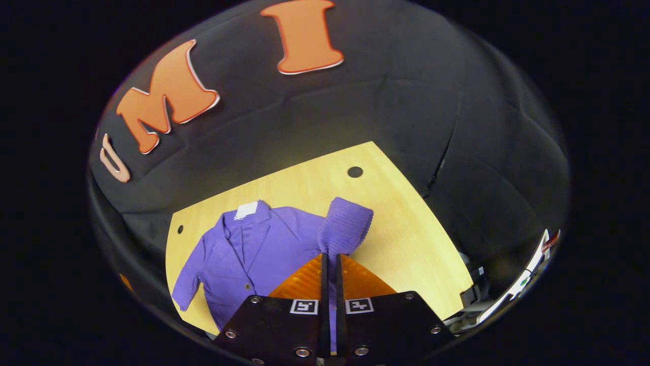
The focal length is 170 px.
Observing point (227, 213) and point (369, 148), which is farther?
point (369, 148)

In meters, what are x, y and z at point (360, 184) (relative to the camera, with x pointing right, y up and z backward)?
(0.113, 0.012, -0.512)

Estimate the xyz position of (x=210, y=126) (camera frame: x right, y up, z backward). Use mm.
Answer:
(-302, 183, -324)

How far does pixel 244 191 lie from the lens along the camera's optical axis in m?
0.59

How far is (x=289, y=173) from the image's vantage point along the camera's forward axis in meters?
0.61

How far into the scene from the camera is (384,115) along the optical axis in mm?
492

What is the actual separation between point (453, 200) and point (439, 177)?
183 mm

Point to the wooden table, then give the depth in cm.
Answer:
(396, 218), 40.6 cm

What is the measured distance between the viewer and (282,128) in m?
0.44

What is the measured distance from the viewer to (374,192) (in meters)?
0.48

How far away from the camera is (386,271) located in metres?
0.31

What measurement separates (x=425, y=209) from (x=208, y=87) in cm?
66.2

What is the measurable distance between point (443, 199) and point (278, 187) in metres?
0.92

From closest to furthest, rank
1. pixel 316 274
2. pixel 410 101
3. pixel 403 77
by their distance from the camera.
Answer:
pixel 316 274 → pixel 403 77 → pixel 410 101

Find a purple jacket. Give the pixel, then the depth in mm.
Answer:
(254, 249), 405 mm

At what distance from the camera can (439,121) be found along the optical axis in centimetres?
48.3

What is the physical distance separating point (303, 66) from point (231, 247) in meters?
0.59

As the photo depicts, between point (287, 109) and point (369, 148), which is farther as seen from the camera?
point (369, 148)

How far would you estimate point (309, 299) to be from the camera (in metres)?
0.07
